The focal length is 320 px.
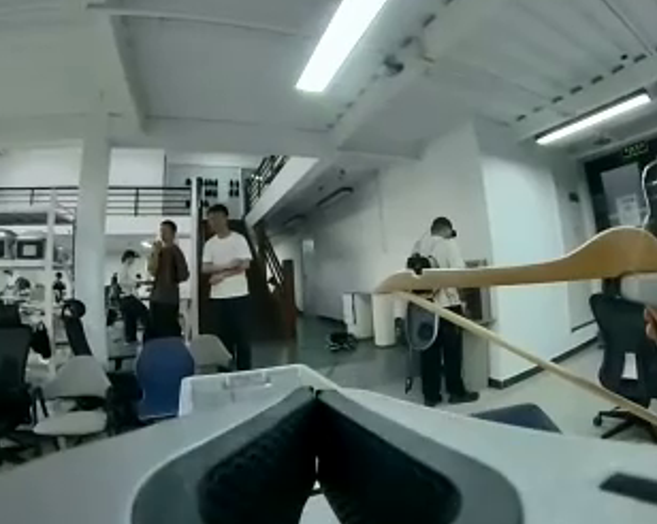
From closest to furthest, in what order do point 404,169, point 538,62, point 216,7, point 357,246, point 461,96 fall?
1. point 216,7
2. point 538,62
3. point 461,96
4. point 404,169
5. point 357,246

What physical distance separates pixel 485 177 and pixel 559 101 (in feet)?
3.941

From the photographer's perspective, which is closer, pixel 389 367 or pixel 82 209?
pixel 82 209

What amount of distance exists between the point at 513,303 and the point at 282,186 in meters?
3.540

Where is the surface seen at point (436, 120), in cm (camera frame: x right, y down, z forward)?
(119.3, -152.9, 323.1)

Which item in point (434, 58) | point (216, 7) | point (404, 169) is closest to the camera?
point (216, 7)

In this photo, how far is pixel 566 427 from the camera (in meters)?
1.992

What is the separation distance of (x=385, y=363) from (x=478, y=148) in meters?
2.535

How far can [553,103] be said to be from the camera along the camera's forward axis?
2.783m

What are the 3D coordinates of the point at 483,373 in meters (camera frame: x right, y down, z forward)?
(1.548, 1.134, 3.026)

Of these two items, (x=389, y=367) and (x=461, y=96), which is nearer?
(x=461, y=96)

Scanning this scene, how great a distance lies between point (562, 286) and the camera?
3.468 m

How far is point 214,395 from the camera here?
1017 mm

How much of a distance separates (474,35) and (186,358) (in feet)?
10.434

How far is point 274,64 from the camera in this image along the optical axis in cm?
214.8

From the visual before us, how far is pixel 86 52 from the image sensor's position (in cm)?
161.9

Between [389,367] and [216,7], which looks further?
[389,367]

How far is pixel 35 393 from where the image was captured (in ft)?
4.775

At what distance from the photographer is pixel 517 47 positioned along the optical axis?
1.987 m

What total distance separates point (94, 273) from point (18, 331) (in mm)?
868

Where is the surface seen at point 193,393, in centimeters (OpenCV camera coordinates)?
(-44.2, 44.3, 98.4)

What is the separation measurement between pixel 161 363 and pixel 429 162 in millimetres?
3495

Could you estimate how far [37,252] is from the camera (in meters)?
1.956
